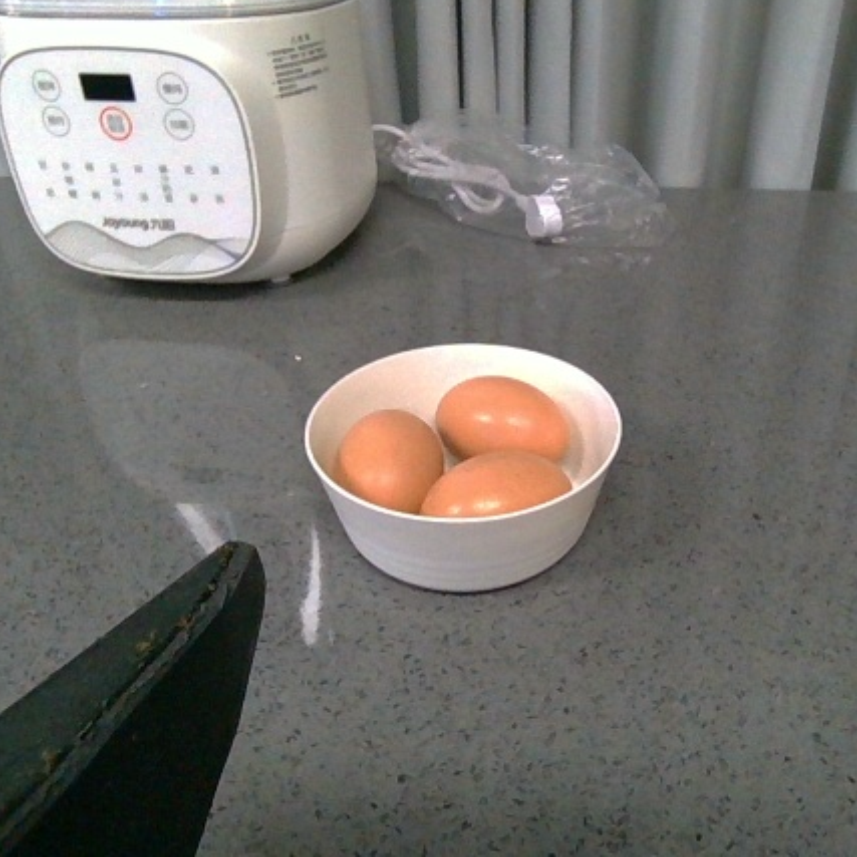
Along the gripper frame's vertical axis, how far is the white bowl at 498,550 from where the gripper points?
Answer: Down 11.3 cm
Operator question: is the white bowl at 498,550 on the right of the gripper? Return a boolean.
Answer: False
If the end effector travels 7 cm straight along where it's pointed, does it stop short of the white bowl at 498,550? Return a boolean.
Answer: True
